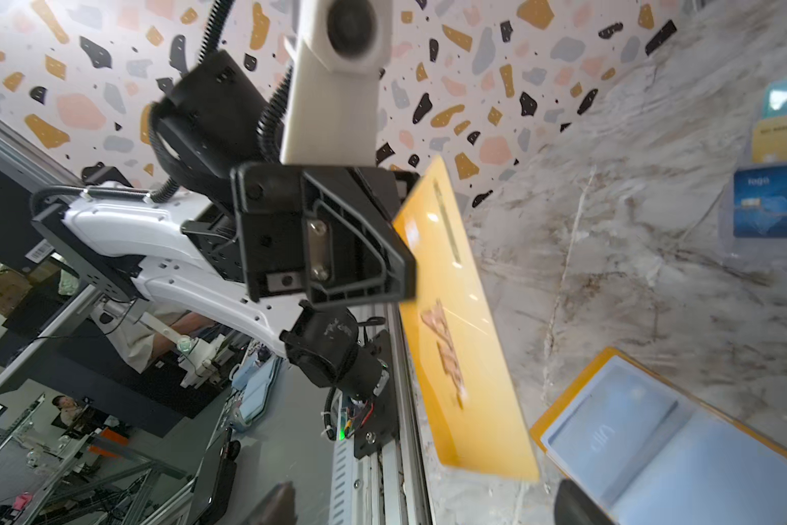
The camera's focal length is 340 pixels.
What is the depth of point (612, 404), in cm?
27.1
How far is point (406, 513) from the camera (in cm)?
35.1
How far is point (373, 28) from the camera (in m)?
0.149
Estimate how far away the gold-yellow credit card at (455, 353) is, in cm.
10.2
